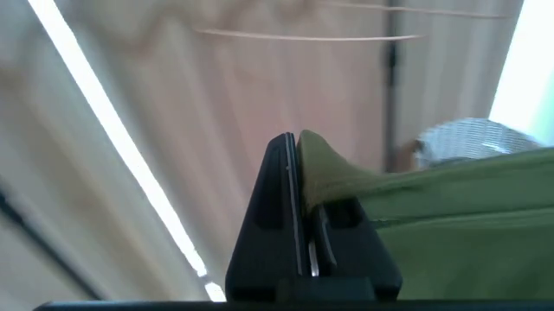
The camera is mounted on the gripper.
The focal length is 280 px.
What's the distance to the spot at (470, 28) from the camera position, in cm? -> 87.5 centimeters
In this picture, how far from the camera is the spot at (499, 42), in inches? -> 37.8 inches
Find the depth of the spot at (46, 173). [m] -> 0.555 meters
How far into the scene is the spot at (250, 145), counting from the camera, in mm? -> 720 millimeters
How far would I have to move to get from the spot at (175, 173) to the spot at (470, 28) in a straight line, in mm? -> 980 millimeters
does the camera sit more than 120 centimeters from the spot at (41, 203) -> nope
